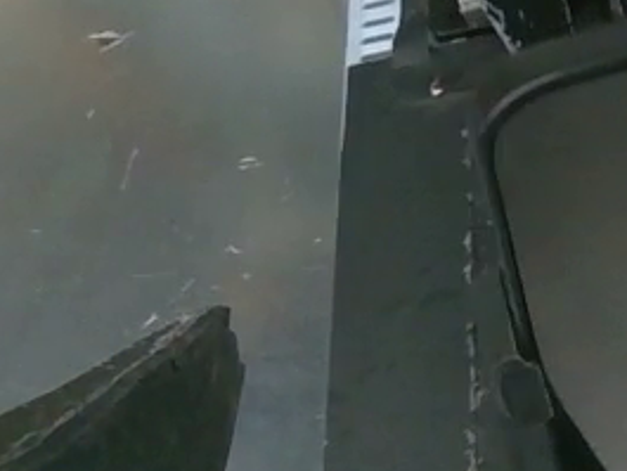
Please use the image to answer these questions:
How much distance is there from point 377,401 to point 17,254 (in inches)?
8.76

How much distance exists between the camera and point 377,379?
1.441 feet

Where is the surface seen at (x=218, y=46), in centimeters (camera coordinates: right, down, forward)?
(-4.8, -10.3, 57.2)

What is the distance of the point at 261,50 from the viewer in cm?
55.7

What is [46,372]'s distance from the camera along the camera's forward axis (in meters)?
0.519

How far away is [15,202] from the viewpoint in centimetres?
58.1

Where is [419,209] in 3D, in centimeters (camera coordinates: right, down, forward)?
(5.0, -1.2, 46.7)

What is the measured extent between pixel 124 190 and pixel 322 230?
4.71 inches

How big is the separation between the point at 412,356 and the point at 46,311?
0.196 metres

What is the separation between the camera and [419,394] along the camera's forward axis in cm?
42.8

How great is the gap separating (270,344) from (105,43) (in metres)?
0.231

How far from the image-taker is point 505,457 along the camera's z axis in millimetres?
399

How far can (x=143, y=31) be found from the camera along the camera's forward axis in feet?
1.974

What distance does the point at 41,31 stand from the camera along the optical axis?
2.090 feet

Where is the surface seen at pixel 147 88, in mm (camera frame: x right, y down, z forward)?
(-85, -80, 579)

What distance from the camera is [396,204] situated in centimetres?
47.4
